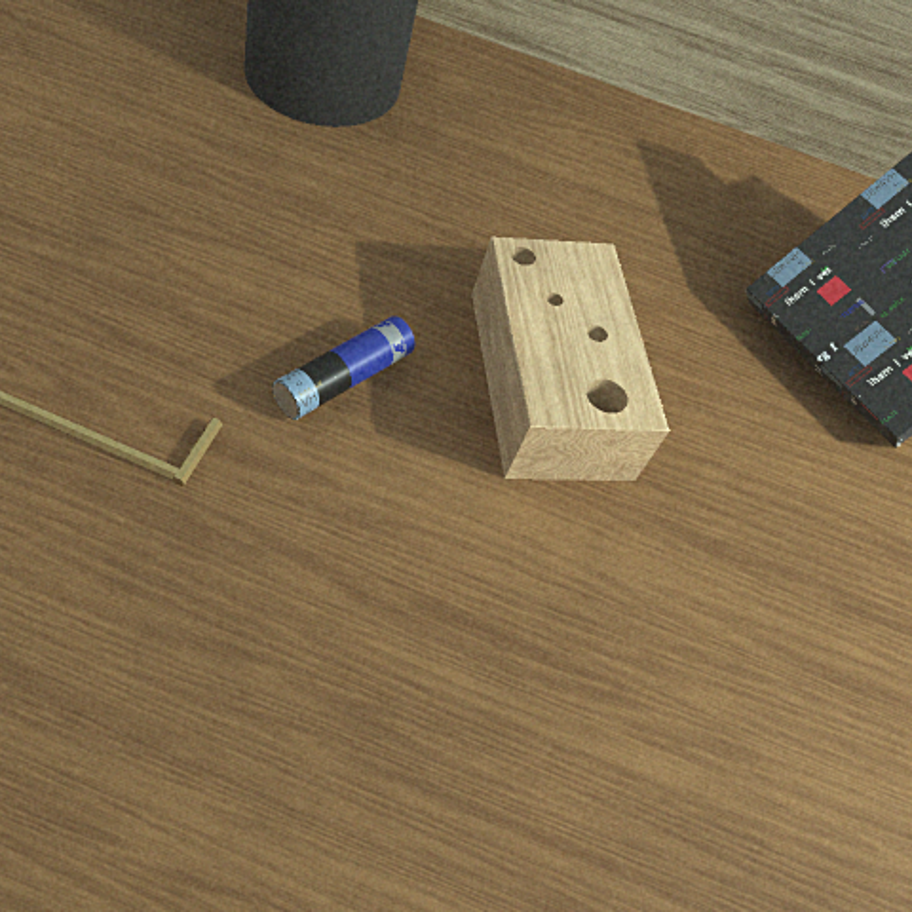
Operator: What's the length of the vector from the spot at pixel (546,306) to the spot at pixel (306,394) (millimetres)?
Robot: ~109 millimeters.
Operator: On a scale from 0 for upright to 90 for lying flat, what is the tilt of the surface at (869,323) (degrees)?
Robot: ~50 degrees.
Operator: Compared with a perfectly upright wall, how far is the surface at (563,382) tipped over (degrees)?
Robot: ~90 degrees.
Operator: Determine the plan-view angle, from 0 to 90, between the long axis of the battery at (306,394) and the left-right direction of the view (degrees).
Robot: ~43 degrees.
